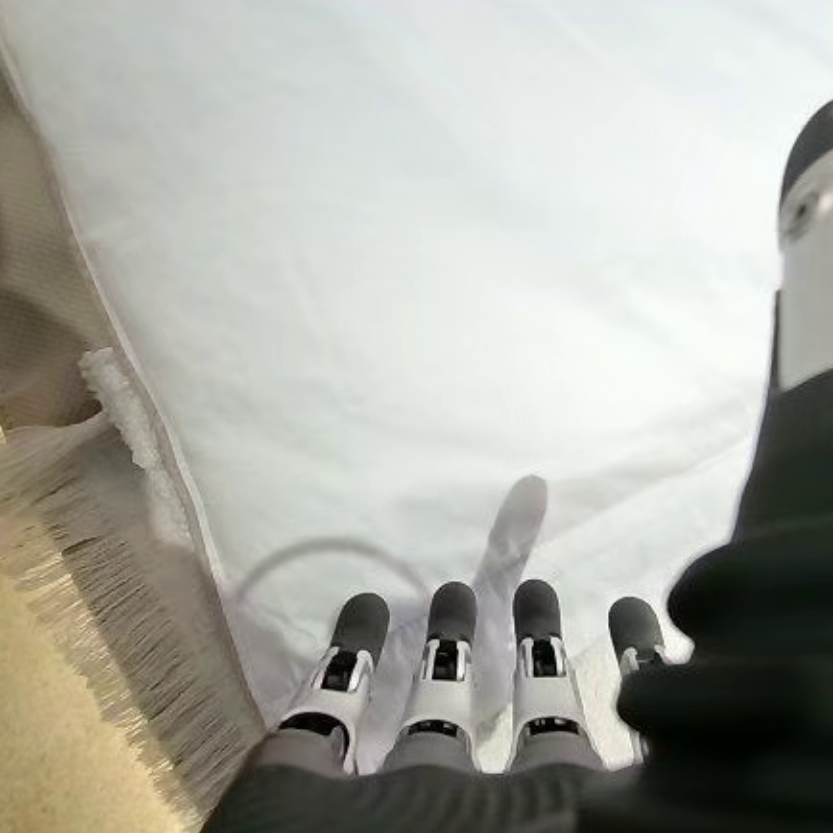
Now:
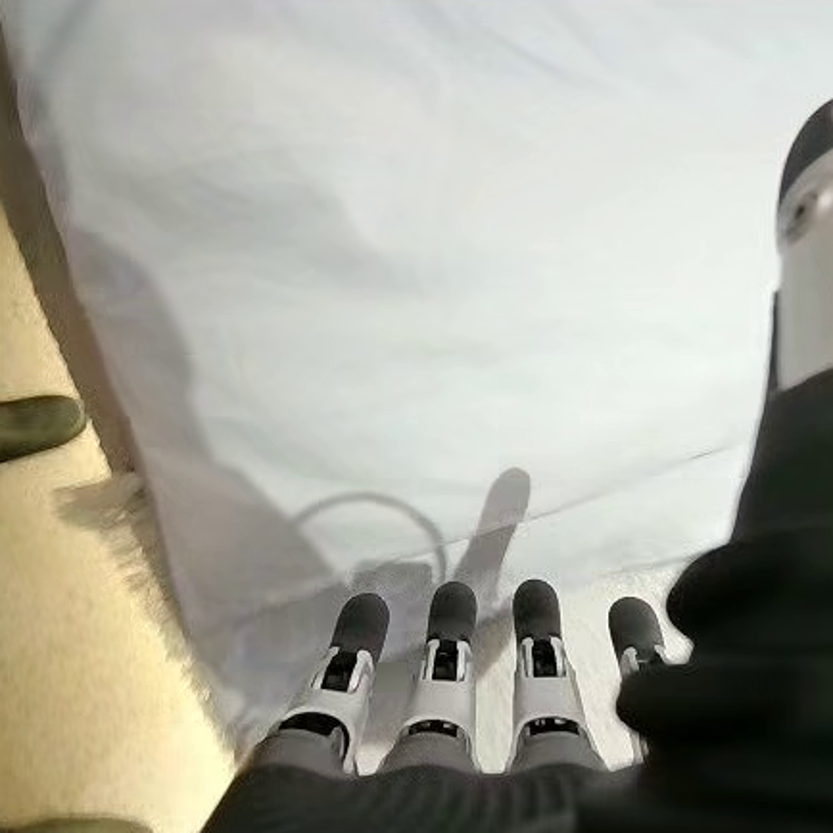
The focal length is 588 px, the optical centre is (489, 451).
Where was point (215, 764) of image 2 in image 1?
hidden
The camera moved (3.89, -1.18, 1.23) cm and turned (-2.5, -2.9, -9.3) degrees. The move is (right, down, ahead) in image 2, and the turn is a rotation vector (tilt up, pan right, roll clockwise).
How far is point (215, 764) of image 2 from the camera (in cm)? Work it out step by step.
Match in image 1: hidden, so can't triangulate
Depth by eye ~ 53.9 cm
